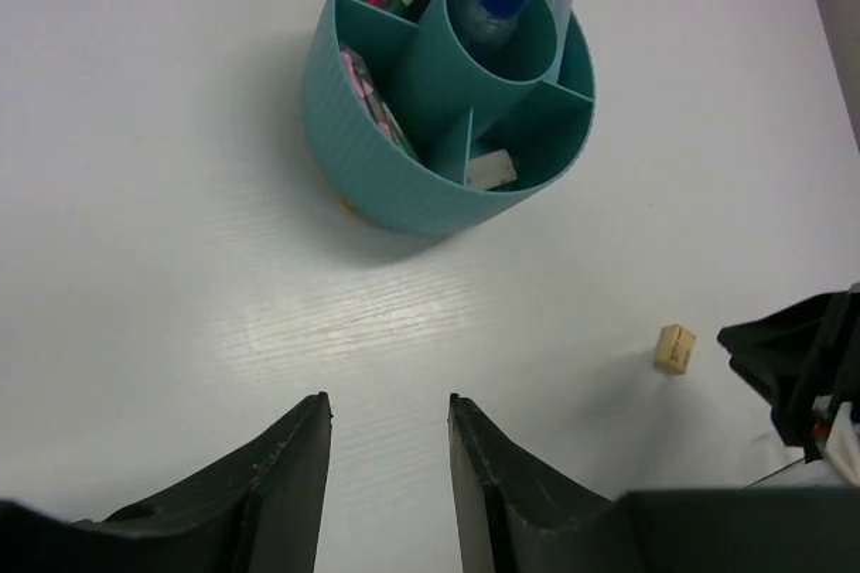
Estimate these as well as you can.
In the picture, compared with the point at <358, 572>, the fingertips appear higher.
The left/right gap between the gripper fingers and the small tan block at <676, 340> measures 20.7 cm to the right.
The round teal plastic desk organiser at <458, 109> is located 18.1 cm from the end effector's fingertips.
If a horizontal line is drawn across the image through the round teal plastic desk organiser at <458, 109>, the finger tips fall below it.
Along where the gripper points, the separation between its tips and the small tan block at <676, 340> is 18.4 cm.
